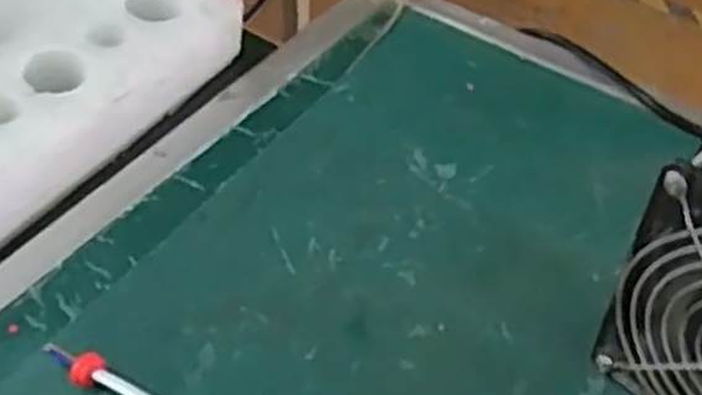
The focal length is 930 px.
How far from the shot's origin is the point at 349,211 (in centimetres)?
44.8

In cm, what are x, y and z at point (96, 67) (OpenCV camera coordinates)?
(-12.2, -6.2, 46.5)

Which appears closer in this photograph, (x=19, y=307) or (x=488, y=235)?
(x=19, y=307)

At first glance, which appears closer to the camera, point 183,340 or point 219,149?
point 183,340

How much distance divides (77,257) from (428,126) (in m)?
0.188

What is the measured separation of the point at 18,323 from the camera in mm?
395

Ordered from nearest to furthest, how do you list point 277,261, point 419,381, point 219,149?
point 419,381, point 277,261, point 219,149

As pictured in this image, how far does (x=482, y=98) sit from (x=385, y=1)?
0.321 ft

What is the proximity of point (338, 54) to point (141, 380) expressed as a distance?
0.235 meters

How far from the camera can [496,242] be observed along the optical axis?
1.449 feet

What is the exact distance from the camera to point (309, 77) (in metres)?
0.518

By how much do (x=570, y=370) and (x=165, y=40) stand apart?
0.256m

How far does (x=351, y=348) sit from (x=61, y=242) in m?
0.141

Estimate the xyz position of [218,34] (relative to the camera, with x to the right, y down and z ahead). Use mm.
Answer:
(-69, -85, 499)

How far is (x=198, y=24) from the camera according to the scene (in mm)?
491

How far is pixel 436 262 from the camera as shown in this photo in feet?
1.404

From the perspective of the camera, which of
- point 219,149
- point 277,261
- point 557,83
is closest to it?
point 277,261

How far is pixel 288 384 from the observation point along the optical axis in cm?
37.8

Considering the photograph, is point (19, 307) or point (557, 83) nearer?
point (19, 307)

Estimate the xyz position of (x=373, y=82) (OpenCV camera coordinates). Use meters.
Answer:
(0.013, -0.063, 0.520)

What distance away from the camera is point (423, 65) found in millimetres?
531

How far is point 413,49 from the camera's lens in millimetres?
542

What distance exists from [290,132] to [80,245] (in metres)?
0.121
